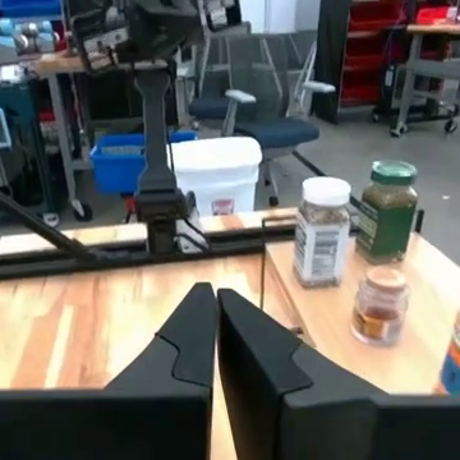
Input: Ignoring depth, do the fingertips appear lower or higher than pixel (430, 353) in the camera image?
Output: Higher.
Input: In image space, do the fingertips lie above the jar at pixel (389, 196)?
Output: Nope.
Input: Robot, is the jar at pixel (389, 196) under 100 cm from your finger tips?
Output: Yep.
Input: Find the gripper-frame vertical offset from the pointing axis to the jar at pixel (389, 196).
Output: Down by 6.1 cm.
